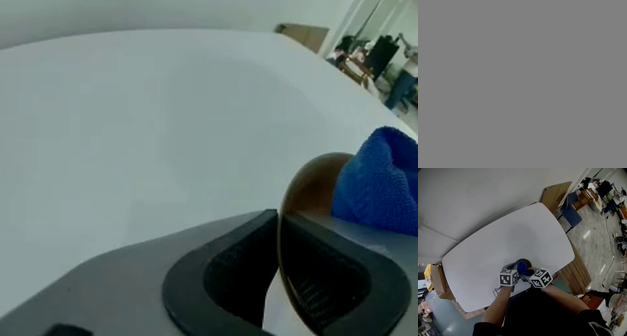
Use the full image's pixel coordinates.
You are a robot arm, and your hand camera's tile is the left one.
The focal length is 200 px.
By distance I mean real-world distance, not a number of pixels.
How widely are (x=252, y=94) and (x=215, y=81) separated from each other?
0.205 ft

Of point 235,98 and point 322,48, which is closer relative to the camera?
point 235,98

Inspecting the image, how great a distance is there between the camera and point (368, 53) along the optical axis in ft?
7.26

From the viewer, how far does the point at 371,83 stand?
2.31 metres

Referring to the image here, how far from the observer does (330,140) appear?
26.9 centimetres

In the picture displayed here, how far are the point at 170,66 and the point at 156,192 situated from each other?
7.93 inches

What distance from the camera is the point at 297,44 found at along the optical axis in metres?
0.47

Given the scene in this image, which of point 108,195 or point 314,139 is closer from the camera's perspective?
point 108,195

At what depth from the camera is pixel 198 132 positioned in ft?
0.78

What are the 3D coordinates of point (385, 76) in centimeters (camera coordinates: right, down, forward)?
(327.6, -160.5, 248.3)

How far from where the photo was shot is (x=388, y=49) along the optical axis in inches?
75.03

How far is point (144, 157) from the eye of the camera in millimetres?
210

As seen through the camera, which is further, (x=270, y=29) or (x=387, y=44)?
(x=387, y=44)

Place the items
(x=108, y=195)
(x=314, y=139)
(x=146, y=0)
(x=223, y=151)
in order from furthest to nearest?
(x=146, y=0) > (x=314, y=139) > (x=223, y=151) > (x=108, y=195)

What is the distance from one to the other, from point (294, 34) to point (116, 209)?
103.5 cm

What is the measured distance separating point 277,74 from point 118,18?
15.04 inches

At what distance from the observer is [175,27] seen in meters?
0.47

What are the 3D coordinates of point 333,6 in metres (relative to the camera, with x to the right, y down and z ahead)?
(0.676, -0.932, 0.747)

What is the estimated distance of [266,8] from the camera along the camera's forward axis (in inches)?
22.49

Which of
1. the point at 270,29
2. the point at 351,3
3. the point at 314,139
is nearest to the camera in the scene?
the point at 314,139

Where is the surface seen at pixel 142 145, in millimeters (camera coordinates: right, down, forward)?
(-70, -22, 217)

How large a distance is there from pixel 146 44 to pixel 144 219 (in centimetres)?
28.7

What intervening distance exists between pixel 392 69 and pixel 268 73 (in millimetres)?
3999
